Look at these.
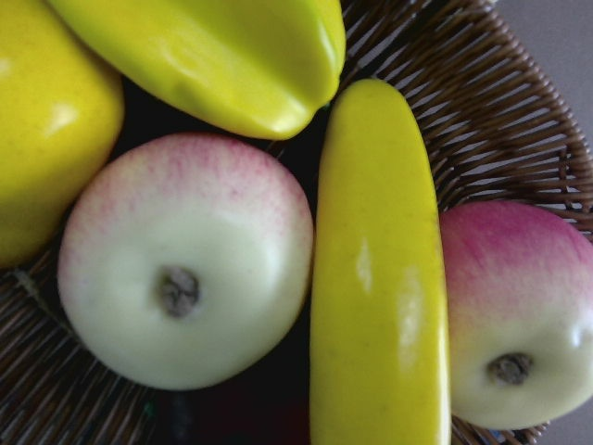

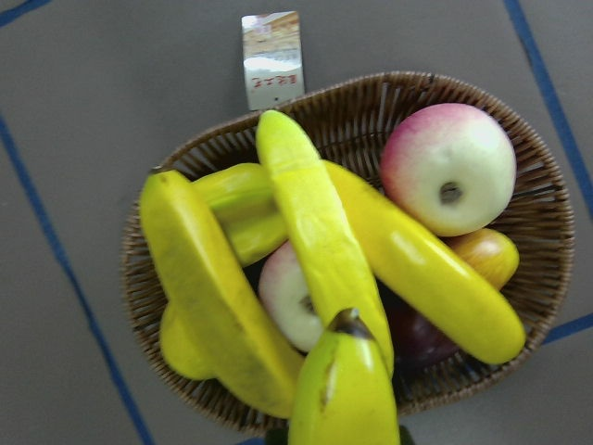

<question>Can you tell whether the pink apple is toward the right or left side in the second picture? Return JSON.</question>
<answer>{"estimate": "right"}</answer>
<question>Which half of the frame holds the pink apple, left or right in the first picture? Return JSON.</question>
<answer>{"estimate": "left"}</answer>
